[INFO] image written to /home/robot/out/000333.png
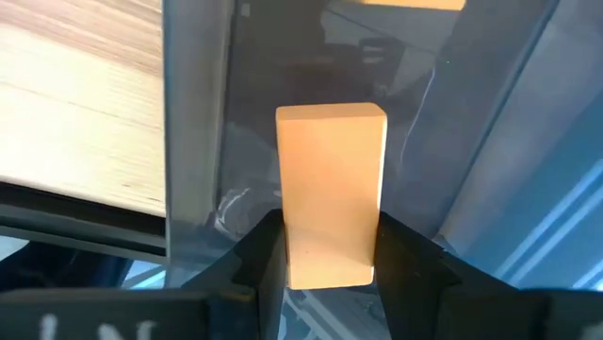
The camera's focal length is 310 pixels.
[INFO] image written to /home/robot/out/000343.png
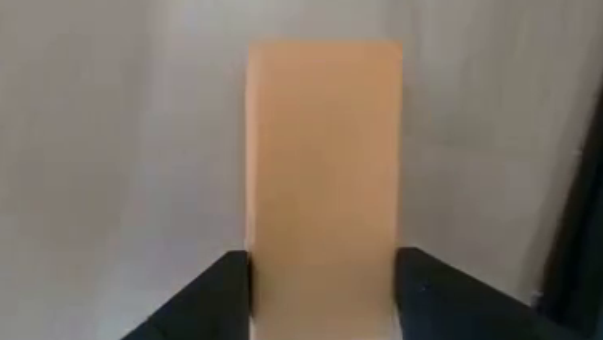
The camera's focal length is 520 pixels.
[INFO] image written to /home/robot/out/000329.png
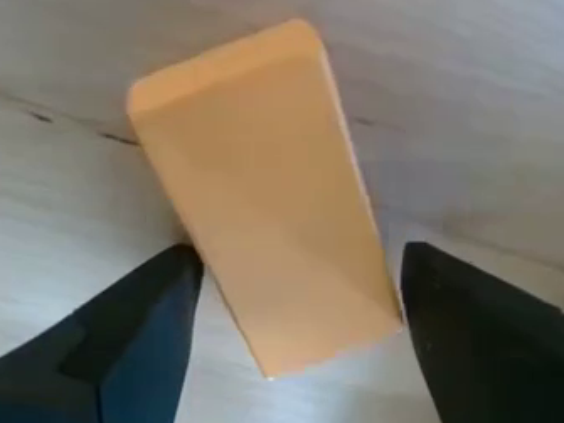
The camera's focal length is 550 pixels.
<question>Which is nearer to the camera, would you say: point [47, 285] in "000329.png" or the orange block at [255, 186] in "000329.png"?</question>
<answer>the orange block at [255, 186] in "000329.png"</answer>
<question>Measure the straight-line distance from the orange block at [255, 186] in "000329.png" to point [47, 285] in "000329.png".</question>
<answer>53 millimetres</answer>
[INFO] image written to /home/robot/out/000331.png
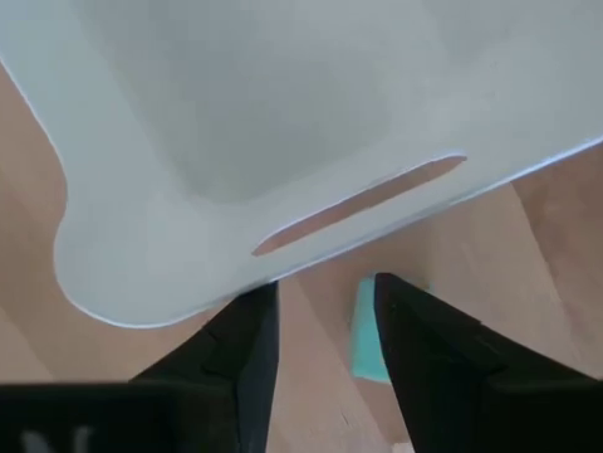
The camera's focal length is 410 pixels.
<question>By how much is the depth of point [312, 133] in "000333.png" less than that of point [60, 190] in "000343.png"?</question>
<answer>27 millimetres</answer>
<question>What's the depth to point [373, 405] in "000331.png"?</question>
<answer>192 millimetres</answer>
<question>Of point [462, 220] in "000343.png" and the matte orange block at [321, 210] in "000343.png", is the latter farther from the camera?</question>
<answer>nope</answer>
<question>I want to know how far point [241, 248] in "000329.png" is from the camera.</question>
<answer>95 millimetres</answer>
